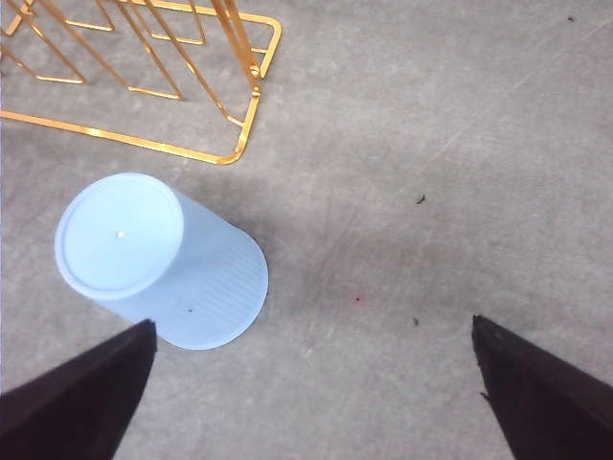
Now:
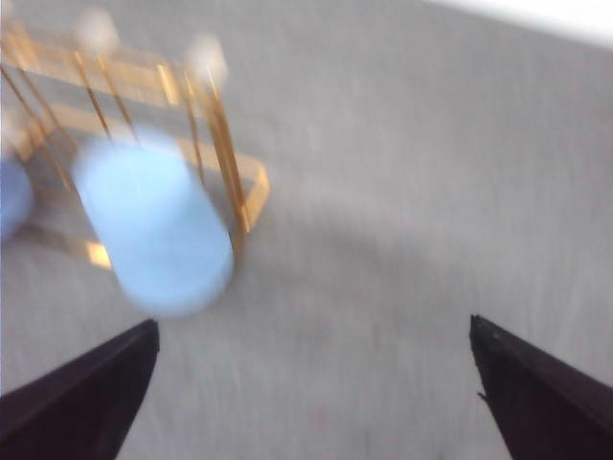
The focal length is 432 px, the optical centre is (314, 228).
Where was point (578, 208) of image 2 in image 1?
out of view
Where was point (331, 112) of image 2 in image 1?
out of view
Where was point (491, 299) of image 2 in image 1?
[566, 149]
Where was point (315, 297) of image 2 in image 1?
[345, 166]
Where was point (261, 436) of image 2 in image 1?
[292, 315]
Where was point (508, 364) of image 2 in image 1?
on the gripper
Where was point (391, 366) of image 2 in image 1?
[439, 235]
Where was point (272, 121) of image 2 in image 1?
out of view
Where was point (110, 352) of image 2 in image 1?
on the gripper
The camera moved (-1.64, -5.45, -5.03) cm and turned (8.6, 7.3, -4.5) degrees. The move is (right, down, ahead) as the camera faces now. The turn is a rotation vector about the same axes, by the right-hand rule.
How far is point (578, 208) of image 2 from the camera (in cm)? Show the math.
Same point in image 1: out of view, so can't triangulate
Depth ≈ 40.9 cm
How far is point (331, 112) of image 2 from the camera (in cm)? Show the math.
Same point in image 1: out of view, so can't triangulate
Depth ≈ 44.6 cm
